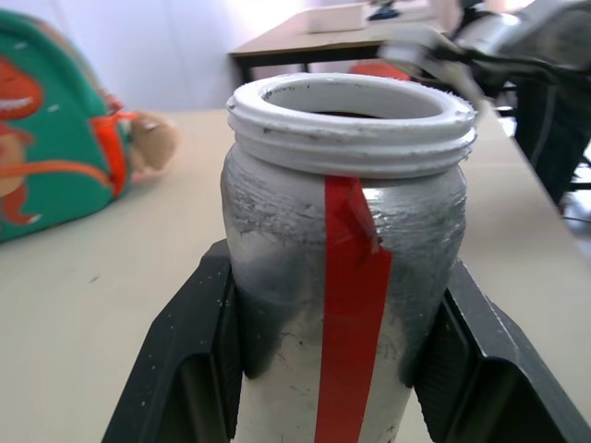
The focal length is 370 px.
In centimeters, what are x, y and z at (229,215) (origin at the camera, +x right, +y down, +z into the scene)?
(-1.1, -0.1, 6.4)

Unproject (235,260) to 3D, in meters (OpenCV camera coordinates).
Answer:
(-0.011, 0.007, 0.067)

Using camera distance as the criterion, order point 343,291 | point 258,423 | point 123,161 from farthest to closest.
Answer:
1. point 123,161
2. point 258,423
3. point 343,291

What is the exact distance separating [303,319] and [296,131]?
3.1 cm

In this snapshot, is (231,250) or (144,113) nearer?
(231,250)

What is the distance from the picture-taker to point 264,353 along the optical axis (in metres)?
0.07

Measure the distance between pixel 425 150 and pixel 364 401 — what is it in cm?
4.9

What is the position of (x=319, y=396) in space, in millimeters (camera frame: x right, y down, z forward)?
(5, 34, 70)

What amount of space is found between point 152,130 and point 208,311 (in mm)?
498

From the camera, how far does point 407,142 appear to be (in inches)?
2.12

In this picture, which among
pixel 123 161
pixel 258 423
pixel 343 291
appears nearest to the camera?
pixel 343 291

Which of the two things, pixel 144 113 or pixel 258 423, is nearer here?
pixel 258 423

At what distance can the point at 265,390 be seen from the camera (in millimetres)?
75

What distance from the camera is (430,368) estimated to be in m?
0.07

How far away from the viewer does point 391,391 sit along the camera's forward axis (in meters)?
0.07

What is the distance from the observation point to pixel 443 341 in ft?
0.21

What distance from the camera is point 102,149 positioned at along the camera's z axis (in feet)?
1.58

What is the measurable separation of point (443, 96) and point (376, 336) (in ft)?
0.15

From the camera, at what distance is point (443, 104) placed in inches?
2.59

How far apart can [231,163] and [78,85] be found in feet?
1.66

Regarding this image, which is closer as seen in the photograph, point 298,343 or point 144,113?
point 298,343

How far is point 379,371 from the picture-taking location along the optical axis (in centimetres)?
6.7
